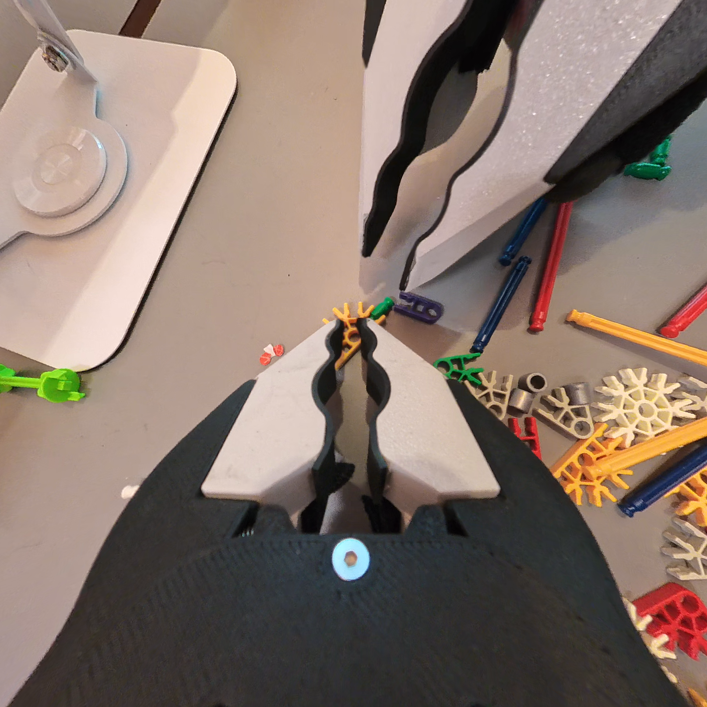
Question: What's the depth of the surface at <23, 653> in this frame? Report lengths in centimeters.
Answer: 14.9

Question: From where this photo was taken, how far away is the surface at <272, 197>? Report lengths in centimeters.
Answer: 18.0

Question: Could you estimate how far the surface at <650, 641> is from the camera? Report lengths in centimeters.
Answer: 11.7

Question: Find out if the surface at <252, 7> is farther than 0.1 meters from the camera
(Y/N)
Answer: Y

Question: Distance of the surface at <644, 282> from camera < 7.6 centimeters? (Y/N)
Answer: N

